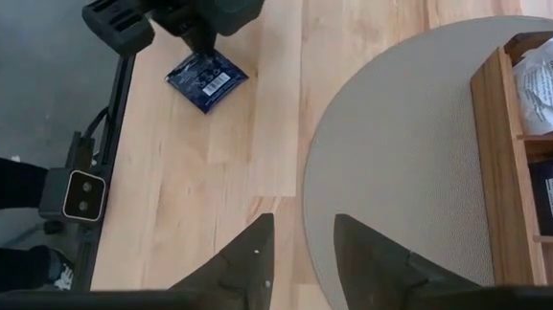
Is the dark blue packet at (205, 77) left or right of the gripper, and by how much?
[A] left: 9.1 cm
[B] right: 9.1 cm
A

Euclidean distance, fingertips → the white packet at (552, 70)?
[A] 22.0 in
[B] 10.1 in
B

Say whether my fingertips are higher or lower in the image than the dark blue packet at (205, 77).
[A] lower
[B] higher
A

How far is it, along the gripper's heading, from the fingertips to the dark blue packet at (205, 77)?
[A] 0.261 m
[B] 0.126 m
A

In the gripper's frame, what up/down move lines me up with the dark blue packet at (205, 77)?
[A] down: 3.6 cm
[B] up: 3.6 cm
B

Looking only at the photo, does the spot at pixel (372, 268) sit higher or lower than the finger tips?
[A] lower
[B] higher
A

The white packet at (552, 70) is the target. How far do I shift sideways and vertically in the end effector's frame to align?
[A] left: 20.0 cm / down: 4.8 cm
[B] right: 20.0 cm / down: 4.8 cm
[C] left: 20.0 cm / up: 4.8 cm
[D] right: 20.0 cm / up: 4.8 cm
D

